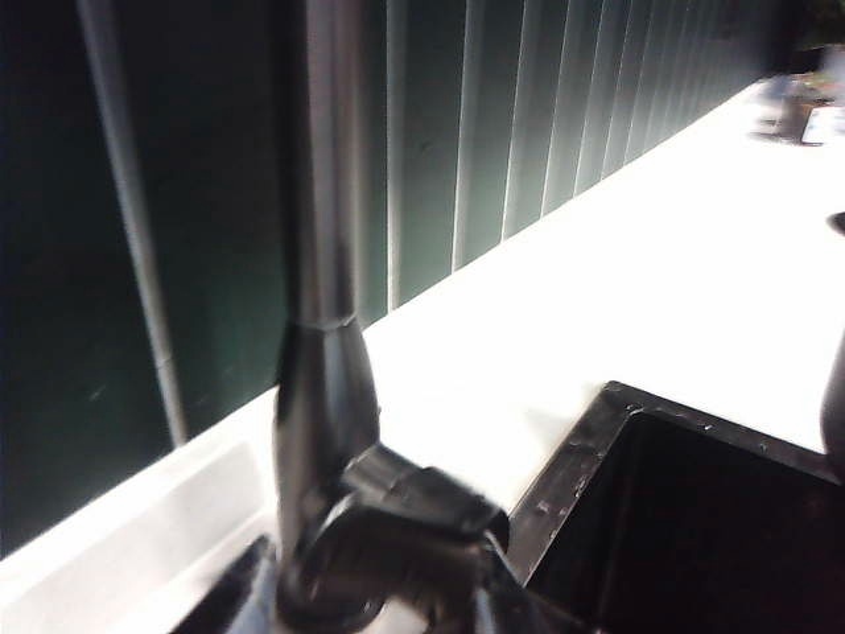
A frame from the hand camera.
The gripper's remaining advance to be level with the faucet is 37 mm.
